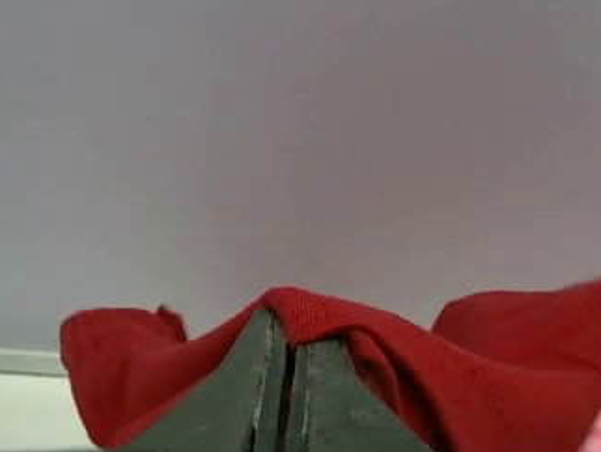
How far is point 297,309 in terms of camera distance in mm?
134

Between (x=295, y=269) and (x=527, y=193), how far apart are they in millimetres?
259

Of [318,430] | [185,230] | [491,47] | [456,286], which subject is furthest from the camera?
[456,286]

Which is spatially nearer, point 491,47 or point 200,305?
point 491,47

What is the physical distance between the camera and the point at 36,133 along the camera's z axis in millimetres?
682

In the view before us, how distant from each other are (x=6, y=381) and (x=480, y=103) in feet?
1.945

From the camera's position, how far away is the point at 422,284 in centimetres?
82.4

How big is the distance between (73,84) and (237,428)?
61.4 cm

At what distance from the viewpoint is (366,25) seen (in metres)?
0.624

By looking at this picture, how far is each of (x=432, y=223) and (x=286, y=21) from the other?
270 mm

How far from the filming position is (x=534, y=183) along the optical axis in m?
0.739

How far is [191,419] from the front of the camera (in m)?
0.090

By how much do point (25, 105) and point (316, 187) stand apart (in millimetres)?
279

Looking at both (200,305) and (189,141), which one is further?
(200,305)

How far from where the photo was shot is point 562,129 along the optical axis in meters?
0.697

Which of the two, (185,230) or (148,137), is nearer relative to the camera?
(148,137)

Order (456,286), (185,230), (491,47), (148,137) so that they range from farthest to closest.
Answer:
(456,286)
(185,230)
(148,137)
(491,47)

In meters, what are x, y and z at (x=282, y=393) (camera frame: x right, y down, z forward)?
(-0.002, 0.023, 0.099)

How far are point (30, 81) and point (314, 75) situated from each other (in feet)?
0.812

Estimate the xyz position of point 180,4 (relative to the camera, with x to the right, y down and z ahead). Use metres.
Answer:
(-0.098, -0.181, 0.607)

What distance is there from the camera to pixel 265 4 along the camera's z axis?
0.609m

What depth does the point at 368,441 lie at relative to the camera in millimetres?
80

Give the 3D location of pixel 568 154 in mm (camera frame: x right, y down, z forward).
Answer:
(266, -71, 716)
